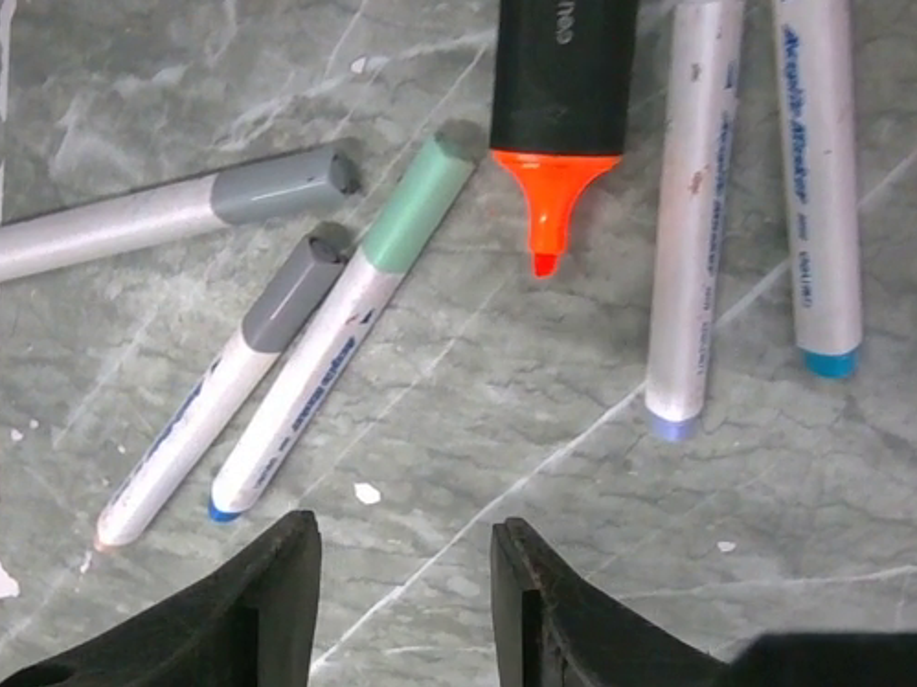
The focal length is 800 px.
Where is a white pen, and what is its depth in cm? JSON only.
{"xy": [704, 46], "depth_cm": 15.3}
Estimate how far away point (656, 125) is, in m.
0.17
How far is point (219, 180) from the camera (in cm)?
18.4
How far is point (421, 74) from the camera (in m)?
0.17
